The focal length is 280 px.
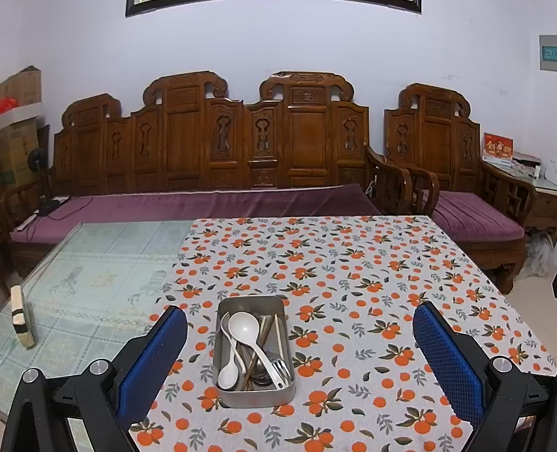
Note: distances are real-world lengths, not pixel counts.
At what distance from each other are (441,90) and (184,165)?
1.62 meters

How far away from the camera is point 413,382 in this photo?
384mm

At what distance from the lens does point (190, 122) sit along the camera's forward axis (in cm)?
148.9

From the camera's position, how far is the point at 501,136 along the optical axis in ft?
4.72

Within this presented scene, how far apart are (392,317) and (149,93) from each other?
1675 mm

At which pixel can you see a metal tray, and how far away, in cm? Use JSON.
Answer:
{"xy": [255, 394], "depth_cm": 34.9}

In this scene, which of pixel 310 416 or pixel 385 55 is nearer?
pixel 310 416

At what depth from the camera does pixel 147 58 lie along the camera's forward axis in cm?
136.4

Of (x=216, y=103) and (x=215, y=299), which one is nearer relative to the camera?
(x=215, y=299)

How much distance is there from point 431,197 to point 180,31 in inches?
63.57

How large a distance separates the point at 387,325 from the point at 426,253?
333mm

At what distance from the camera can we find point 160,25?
1277 millimetres

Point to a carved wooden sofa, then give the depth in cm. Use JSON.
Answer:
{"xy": [218, 172], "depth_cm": 154.6}

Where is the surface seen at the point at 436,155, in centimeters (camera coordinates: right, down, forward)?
(96.7, -44.2, 150.9)

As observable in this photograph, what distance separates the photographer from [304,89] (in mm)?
1440

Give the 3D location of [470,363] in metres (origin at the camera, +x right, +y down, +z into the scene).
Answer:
(0.060, 0.044, 0.066)

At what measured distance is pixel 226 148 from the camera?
152.3 centimetres

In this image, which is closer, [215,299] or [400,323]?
[400,323]

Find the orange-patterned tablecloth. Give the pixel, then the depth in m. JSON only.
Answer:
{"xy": [347, 282], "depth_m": 0.644}

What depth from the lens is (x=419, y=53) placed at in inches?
52.39

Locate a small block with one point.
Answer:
[21, 323]

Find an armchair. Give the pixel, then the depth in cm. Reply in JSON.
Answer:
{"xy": [462, 190], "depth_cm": 153.0}
